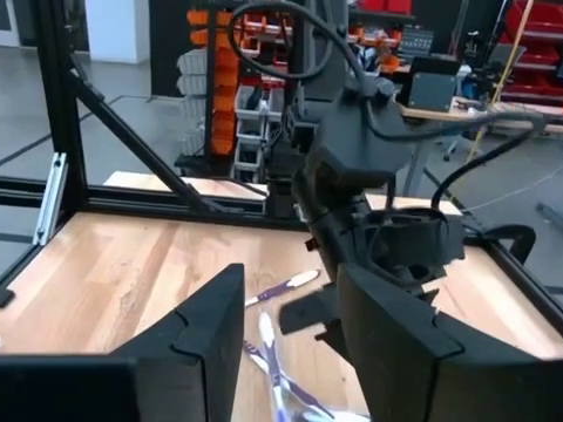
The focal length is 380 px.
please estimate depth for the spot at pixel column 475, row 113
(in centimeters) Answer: It's roughly 216.9 cm from the lens.
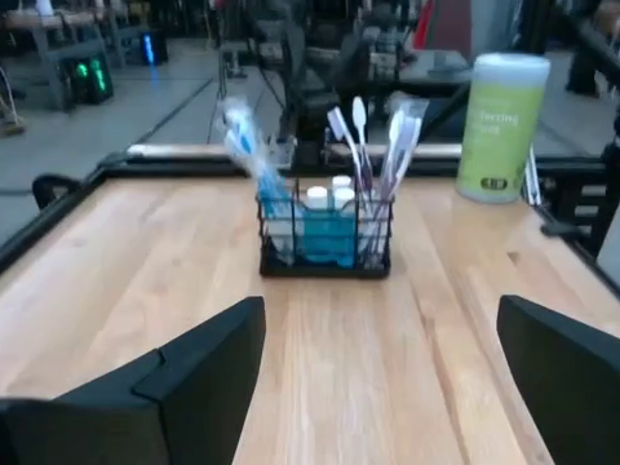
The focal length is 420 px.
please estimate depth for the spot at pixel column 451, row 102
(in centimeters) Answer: It's roughly 68.8 cm from the lens.
